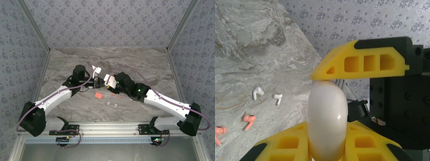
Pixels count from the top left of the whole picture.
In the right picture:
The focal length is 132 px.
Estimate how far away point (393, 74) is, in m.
0.087
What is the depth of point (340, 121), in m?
0.063
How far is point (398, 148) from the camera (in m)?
0.057
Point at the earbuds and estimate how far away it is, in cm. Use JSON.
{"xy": [257, 92], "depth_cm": 30.8}
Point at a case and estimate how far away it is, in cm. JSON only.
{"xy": [326, 117], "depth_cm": 6.1}
